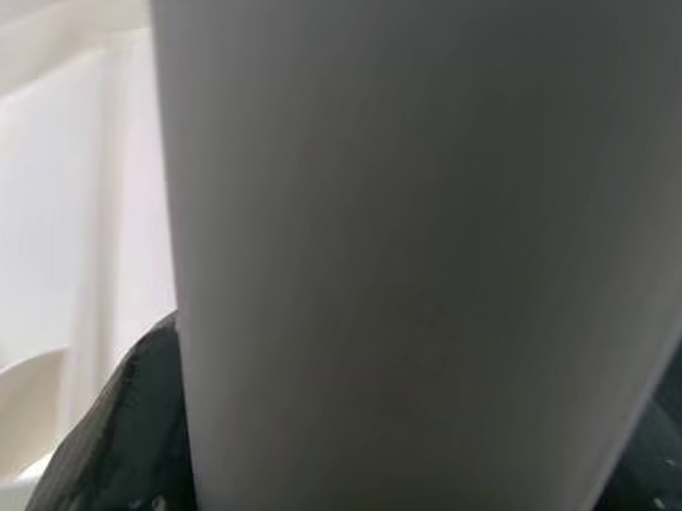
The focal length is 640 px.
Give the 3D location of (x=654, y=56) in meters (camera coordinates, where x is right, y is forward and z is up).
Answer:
(0.021, 0.045, 0.014)

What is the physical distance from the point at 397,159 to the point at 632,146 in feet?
0.056

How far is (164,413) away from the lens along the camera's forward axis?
61 mm

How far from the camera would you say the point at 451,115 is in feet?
0.149

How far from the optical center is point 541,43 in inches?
1.70

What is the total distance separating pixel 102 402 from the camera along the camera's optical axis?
6.4cm

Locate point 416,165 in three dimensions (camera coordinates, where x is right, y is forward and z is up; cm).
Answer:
(0.5, 4.7, 0.7)

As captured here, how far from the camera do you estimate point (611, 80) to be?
4.5 centimetres

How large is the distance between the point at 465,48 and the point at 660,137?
17mm

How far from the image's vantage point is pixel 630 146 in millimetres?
48

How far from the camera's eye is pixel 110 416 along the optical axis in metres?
0.060

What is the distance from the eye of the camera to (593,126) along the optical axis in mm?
47

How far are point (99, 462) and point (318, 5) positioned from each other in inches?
1.70

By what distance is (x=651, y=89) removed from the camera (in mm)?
46

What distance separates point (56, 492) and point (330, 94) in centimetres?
4.3

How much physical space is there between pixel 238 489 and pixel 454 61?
0.132 ft

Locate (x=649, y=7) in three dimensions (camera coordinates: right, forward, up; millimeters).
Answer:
(20, 43, 16)
